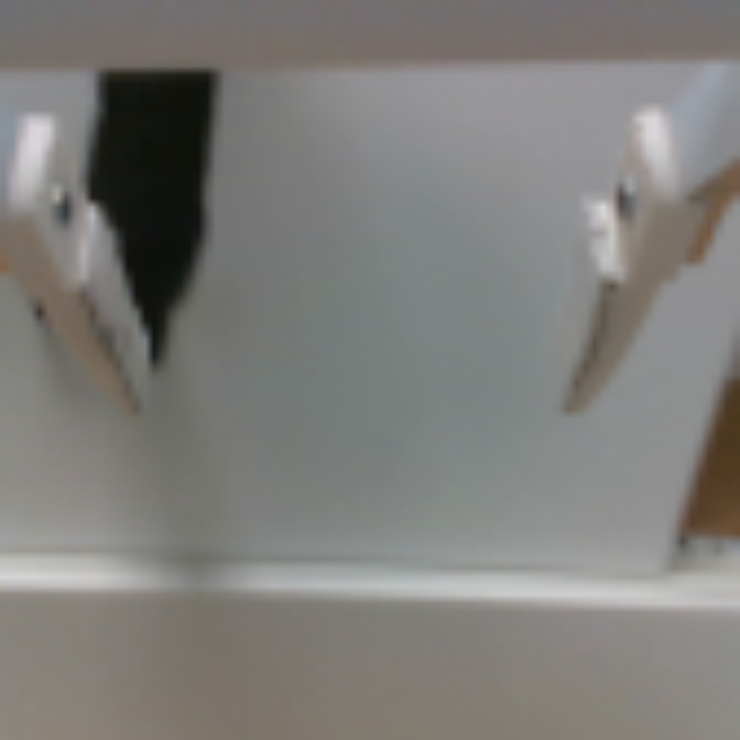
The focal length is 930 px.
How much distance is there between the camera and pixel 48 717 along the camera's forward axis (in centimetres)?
35.3

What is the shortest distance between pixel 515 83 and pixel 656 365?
0.12 metres

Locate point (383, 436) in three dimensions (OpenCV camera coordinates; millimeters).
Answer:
(2, 24, 343)

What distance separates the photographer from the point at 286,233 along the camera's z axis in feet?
1.01

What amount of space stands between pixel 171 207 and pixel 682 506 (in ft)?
0.84

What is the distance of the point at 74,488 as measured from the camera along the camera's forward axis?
12.86 inches

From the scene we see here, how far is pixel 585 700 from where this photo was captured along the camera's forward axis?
0.40 m

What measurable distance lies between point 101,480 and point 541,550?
0.18 m

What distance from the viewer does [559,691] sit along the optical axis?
1.285 ft

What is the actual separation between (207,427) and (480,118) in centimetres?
14.1

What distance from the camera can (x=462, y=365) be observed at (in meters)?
0.34

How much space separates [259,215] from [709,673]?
0.909 ft

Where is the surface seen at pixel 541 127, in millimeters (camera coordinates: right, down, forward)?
(54, -81, 308)

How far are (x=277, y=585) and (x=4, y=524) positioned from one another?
0.330ft

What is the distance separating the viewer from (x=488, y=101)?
303 millimetres

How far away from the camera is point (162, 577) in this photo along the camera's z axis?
0.34 metres

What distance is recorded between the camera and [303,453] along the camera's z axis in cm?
33.8

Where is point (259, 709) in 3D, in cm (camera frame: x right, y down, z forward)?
(-4.7, 13.4, 36.8)
